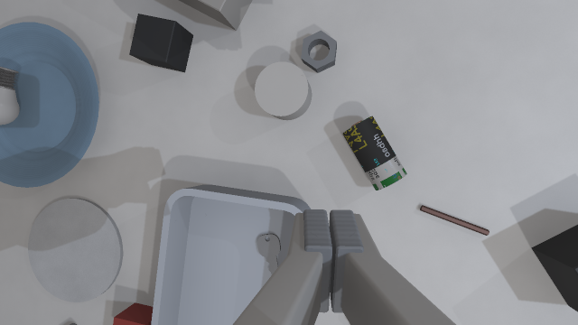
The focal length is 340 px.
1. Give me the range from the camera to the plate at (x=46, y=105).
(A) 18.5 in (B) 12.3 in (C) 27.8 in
(B) 12.3 in
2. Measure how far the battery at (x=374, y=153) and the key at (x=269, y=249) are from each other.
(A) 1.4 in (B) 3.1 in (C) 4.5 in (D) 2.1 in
(C) 4.5 in
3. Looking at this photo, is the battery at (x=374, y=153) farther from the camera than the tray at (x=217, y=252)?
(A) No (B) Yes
(A) No
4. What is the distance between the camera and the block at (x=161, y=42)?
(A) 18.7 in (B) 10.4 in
(B) 10.4 in
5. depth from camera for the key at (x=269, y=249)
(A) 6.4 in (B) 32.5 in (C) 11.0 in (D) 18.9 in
(C) 11.0 in
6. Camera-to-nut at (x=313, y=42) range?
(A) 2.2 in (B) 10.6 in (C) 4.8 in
(B) 10.6 in
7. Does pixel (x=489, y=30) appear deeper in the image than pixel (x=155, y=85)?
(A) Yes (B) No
(B) No
